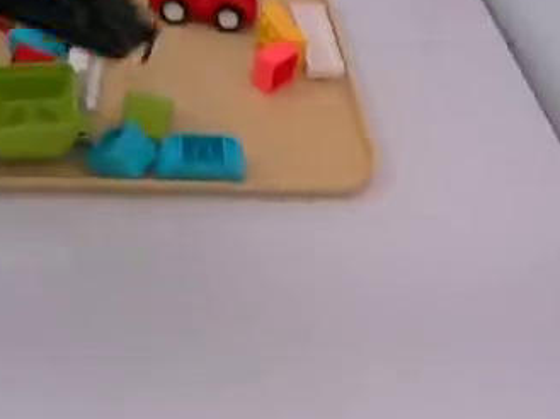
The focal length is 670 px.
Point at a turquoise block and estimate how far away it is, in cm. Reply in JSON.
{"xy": [201, 157], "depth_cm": 46.3}
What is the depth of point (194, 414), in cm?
36.8
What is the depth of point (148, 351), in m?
0.389
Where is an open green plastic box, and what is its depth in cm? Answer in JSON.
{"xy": [31, 113], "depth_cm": 46.9}
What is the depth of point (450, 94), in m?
0.591
